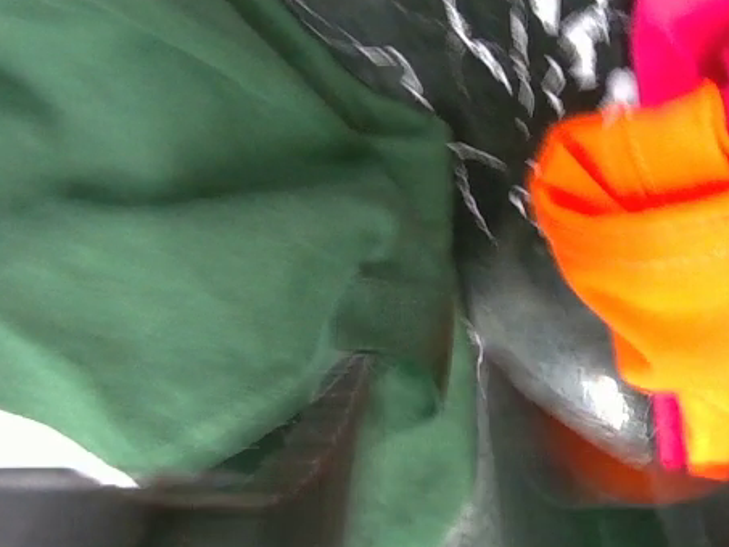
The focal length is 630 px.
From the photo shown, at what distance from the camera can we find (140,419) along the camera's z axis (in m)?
0.181

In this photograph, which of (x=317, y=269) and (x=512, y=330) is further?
(x=512, y=330)

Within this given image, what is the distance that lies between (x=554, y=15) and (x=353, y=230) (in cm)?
8.8

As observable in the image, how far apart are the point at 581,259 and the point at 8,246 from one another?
14.8 centimetres

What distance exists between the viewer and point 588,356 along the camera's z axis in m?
0.205

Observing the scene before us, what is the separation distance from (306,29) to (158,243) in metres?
0.081

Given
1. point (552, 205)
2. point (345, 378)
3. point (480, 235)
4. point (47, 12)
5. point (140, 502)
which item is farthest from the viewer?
point (480, 235)

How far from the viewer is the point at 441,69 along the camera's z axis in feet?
0.631

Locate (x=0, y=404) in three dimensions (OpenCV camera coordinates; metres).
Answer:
(-0.101, 0.037, 0.186)

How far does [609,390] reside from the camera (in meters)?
0.206

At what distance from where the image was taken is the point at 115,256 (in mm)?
173

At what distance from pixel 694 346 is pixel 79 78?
0.171 metres

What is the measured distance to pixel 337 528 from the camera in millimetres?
91

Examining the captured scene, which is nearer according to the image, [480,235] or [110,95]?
[110,95]

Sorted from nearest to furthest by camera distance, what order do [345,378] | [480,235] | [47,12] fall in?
[345,378], [47,12], [480,235]

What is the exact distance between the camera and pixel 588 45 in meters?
0.181

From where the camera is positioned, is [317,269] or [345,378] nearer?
[345,378]

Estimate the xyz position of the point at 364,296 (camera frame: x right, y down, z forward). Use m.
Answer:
(0.000, 0.007, 0.177)

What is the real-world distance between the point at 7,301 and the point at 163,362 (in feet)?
0.140

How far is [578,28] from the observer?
0.180m

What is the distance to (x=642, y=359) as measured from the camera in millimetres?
145

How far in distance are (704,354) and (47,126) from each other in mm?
180

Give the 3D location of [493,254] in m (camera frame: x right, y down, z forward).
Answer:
(0.042, -0.006, 0.203)
